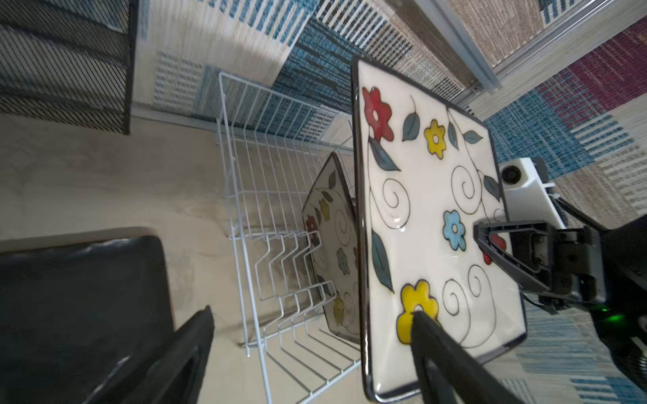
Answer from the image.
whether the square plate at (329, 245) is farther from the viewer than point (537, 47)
Nope.
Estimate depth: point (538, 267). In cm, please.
About 21.8 cm.
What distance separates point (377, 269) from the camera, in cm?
About 14.5 cm.
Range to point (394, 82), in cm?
About 18.7 cm.
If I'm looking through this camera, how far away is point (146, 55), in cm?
About 35.1 cm.
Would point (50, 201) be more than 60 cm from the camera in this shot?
Nope.
